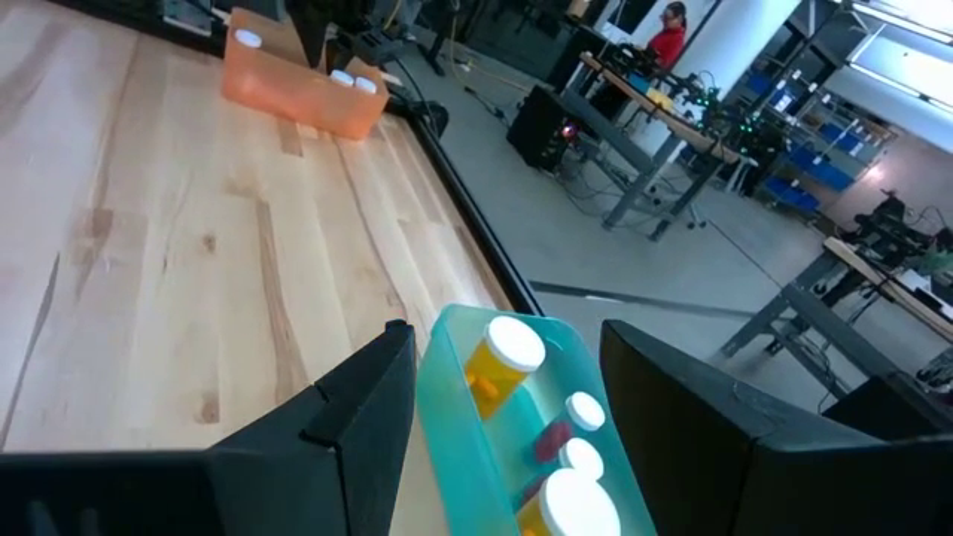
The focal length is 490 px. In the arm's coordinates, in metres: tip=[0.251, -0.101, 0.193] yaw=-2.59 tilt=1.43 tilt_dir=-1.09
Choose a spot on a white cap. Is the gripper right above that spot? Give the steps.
White cap: at (514, 343)
Going straight down, the gripper lands: below the image
Error right in the image ≈ 0.082 m
Error up in the image ≈ 0.183 m
Image right, in the arm's axes = (cos(yaw), sin(yaw)) = (cos(-2.59), sin(-2.59)) = (-0.852, -0.524)
Image up, in the arm's axes = (-sin(yaw), cos(yaw)) = (0.524, -0.852)
Move = error right * image right + error up * image up = 0.082 * (-0.852, -0.524) + 0.183 * (0.524, -0.852) = (0.026, -0.199) m
Goal = tip + move = (0.251, -0.101) + (0.026, -0.199) = (0.277, -0.300) m
Length of the move = sqrt(0.026^2 + (-0.199)^2) = 0.201 m
Lined up (within 0.02 m)? 0.201 >= 0.02, so no
